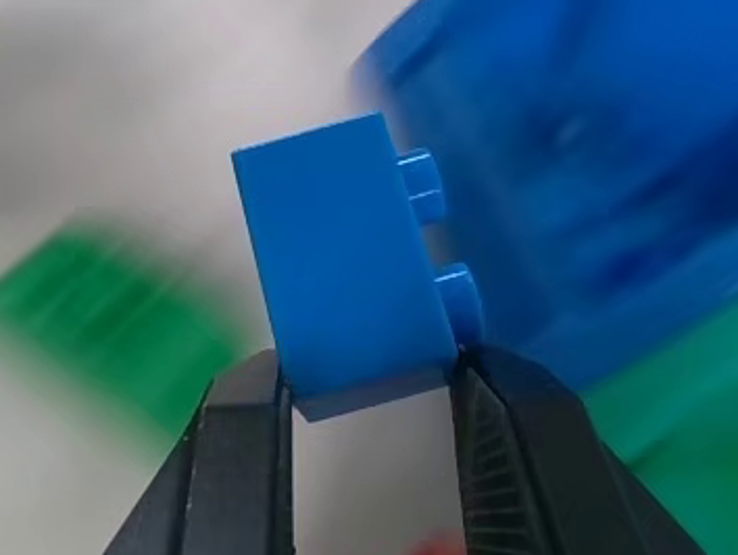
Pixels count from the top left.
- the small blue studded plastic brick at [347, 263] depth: 0.097 m
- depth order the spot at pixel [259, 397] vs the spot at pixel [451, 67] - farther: The spot at pixel [451, 67]
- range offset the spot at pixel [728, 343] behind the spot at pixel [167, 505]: 0.070 m
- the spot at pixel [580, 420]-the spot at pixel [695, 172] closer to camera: The spot at pixel [580, 420]
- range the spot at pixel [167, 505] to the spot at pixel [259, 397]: 0.016 m
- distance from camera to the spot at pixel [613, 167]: 0.244 m
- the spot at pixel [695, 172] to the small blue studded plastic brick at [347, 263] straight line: 0.192 m
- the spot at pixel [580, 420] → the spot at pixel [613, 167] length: 0.183 m
